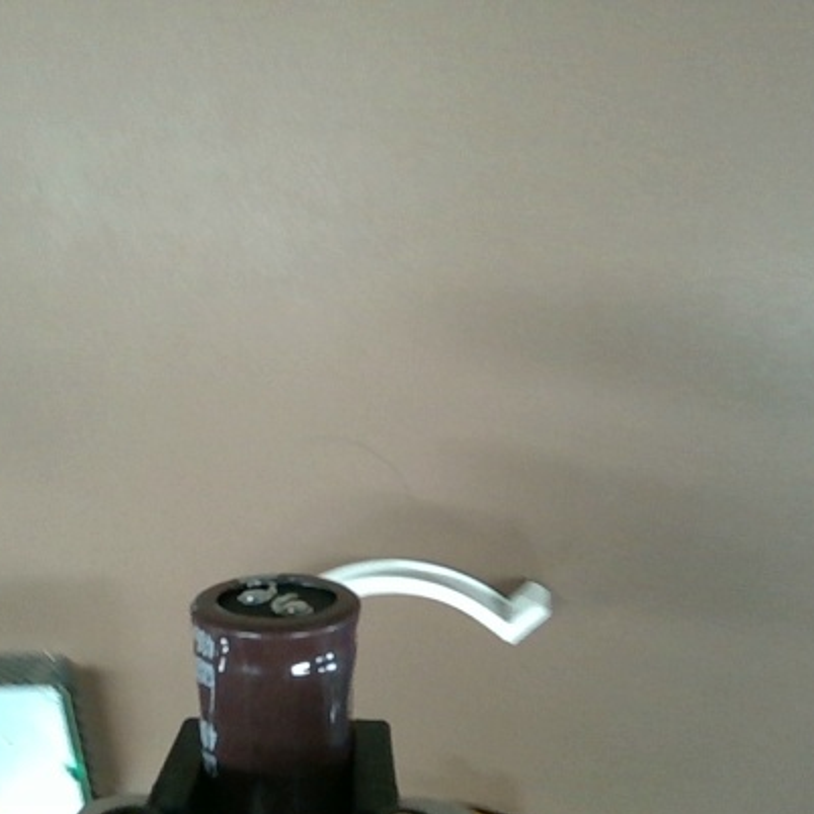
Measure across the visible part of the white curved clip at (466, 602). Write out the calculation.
Real size: about 11.3 cm
Edge pixels: (322, 576), (549, 617)
Size in the image = sqrt((549 - 322)^2 + (617 - 576)^2) = 231 px
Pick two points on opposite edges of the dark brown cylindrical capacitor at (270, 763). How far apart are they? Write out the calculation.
Real size: about 2.5 cm
Edge pixels: (205, 763), (349, 763)
Size in the image = 349 - 205 = 144 px
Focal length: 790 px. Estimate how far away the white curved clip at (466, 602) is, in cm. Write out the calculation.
Depth = focal length * real size / size in the image = 790 * 11.3 / 231 = 38.6 cm
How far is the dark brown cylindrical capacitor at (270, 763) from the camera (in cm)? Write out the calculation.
Depth = focal length * real size / size in the image = 790 * 2.5 / 144 = 13.7 cm
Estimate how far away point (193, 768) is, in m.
0.14
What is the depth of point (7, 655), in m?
0.45
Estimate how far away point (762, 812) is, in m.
0.41
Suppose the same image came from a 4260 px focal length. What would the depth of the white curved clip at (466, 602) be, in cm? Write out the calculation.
Depth = focal length * real size / size in the image = 4260 * 11.3 / 231 = 208.4 cm
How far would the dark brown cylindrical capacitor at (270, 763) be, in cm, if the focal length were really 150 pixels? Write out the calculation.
Depth = focal length * real size / size in the image = 150 * 2.5 / 144 = 2.6 cm
